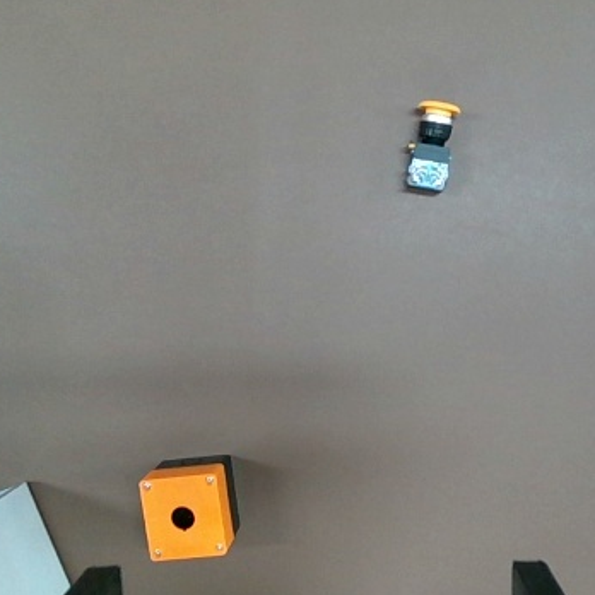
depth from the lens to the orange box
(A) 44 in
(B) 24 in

B

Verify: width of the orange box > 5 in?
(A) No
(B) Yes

A

